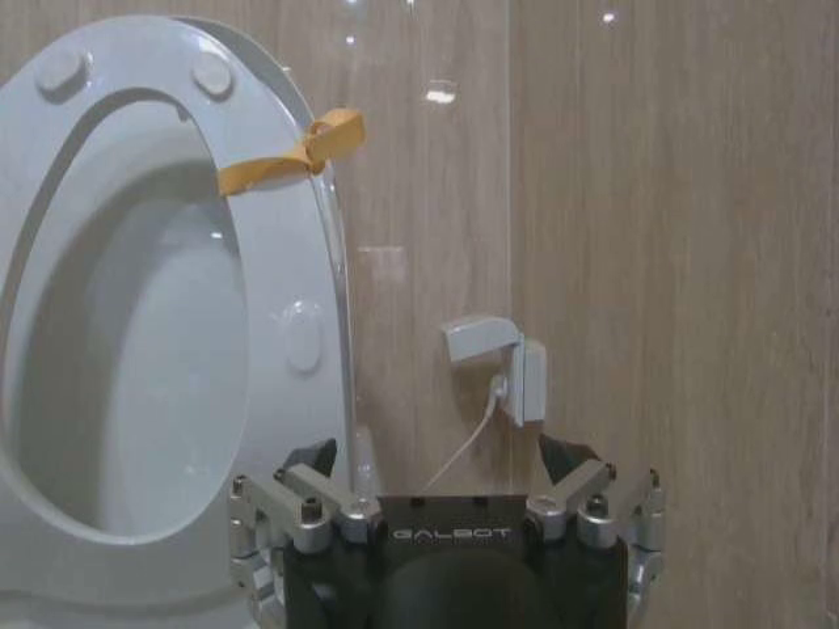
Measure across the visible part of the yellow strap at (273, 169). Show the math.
True span: about 13.3 cm
Opposite edges: (224, 196), (362, 122)
Span in pixels = sqrt((362 - 224)^2 + (196 - 122)^2) = 157 px
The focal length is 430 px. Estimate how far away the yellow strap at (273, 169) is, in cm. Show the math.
Depth = focal length * true span / span in pixels = 430 * 13.3 / 157 = 36.4 cm
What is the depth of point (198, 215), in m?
0.471
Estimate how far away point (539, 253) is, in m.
0.754
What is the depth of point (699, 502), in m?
0.398
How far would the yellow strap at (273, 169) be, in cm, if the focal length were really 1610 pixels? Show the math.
Depth = focal length * true span / span in pixels = 1610 * 13.3 / 157 = 136.4 cm
